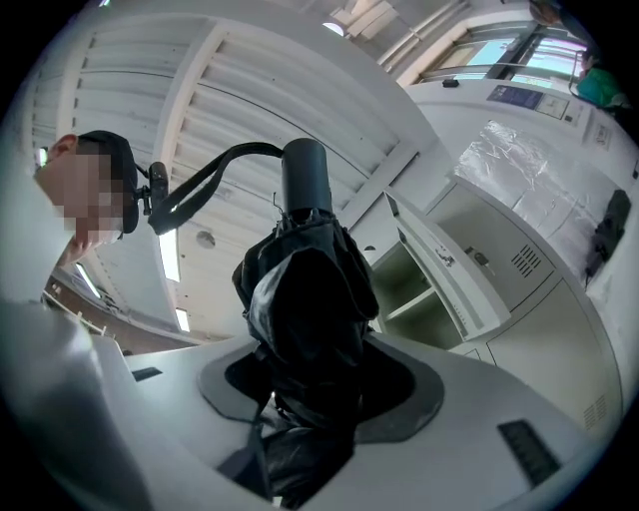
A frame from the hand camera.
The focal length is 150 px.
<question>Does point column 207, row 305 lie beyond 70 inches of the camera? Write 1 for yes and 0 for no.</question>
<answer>1</answer>
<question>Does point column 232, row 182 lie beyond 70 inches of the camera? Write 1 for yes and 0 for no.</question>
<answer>0</answer>
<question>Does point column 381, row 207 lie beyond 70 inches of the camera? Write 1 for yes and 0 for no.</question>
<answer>0</answer>
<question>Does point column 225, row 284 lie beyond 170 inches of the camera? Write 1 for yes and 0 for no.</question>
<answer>0</answer>
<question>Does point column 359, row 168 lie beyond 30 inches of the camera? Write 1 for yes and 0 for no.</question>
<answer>1</answer>
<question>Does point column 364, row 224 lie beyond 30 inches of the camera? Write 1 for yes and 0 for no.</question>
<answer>1</answer>
